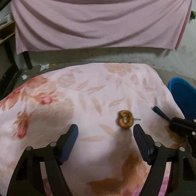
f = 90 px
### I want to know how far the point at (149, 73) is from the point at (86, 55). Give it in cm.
approximately 92.7 cm

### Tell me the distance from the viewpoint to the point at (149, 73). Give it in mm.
approximately 177 mm

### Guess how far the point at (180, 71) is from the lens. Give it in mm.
approximately 1078 mm

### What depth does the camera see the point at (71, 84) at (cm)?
approximately 14.8 cm

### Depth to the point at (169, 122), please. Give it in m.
approximately 0.114 m

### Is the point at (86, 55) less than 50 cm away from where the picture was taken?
no

